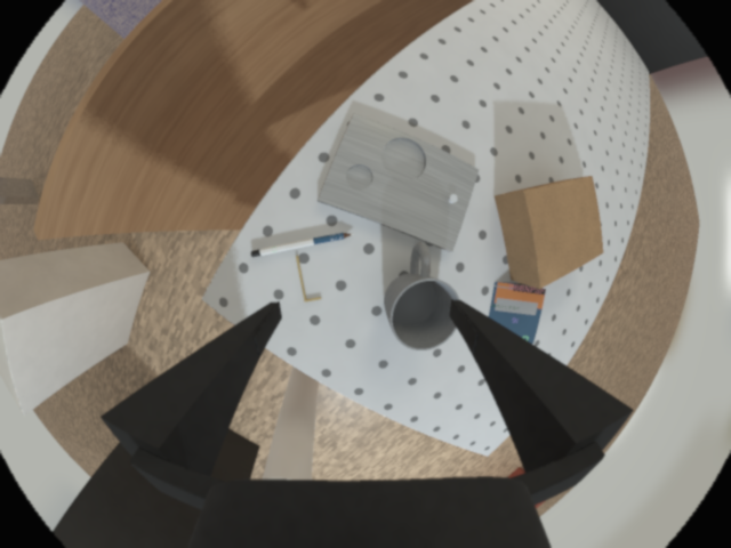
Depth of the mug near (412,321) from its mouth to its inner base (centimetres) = 6
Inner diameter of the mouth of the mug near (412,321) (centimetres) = 7
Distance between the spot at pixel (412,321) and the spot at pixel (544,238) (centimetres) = 19
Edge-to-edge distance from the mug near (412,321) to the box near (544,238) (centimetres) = 11
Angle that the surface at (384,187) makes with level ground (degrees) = 0
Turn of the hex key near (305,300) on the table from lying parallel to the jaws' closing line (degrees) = 82
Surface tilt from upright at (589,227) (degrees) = 90
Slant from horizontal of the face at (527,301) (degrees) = 24
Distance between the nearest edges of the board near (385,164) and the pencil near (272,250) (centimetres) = 2
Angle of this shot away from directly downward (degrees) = 11
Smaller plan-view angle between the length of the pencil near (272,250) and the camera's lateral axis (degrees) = 10
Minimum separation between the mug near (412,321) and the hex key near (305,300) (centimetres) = 7
